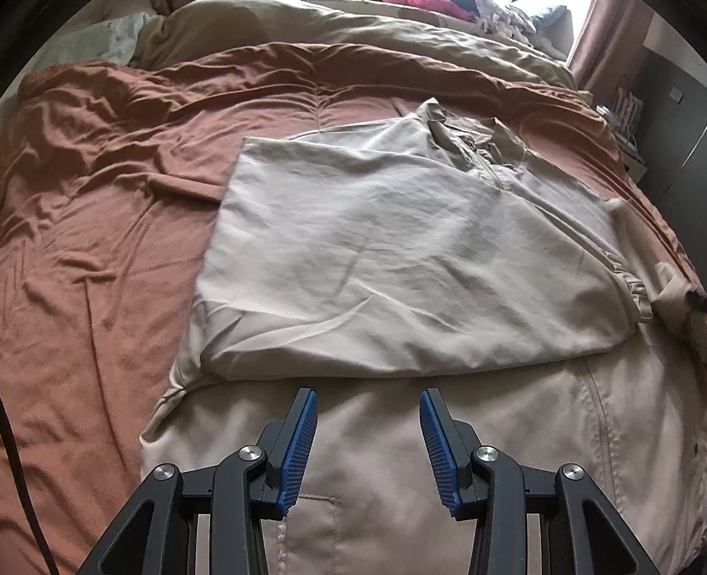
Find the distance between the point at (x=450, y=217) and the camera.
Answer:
about 26.6 cm
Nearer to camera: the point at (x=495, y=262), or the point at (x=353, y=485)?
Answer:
the point at (x=353, y=485)
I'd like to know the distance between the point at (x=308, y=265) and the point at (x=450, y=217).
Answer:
about 14.1 cm
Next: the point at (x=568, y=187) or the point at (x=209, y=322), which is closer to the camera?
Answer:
the point at (x=209, y=322)
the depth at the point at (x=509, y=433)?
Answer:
about 16.0 cm
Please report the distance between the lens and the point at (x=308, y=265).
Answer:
about 22.1 cm
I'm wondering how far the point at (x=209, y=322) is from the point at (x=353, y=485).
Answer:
about 13.0 cm
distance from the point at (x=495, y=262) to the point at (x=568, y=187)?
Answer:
about 30.9 cm
